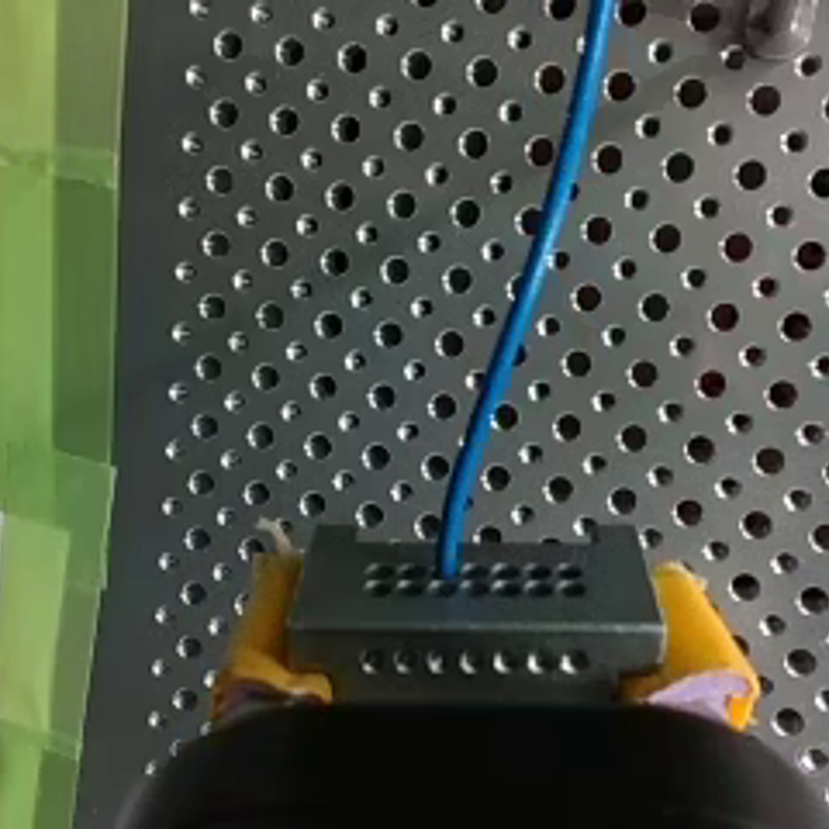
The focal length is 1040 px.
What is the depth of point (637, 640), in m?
0.110
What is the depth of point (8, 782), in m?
0.395
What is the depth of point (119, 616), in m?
0.369
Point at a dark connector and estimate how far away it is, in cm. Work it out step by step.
Location: (478, 599)
Edge pixels: (291, 614), (661, 614)
Size in pixels = 661 - 291 = 370 px
Physical size ≈ 4.0 cm
Distance = focal length · physical size / size in pixels = 1040 · 4.0 / 370 = 11.2 cm
